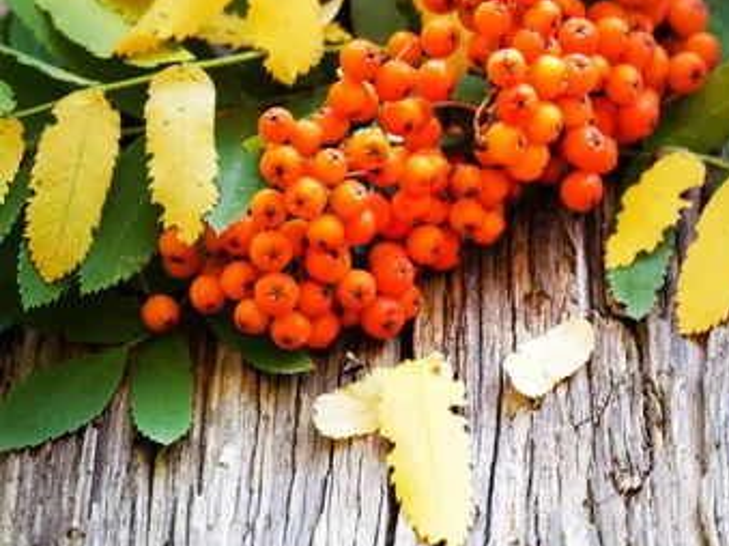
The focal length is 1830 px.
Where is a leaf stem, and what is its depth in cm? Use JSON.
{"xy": [147, 78], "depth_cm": 38.8}
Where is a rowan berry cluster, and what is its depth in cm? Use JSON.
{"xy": [394, 104], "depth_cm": 38.1}
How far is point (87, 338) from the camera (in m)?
0.397
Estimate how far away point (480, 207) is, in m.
0.396
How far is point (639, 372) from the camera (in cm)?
39.7
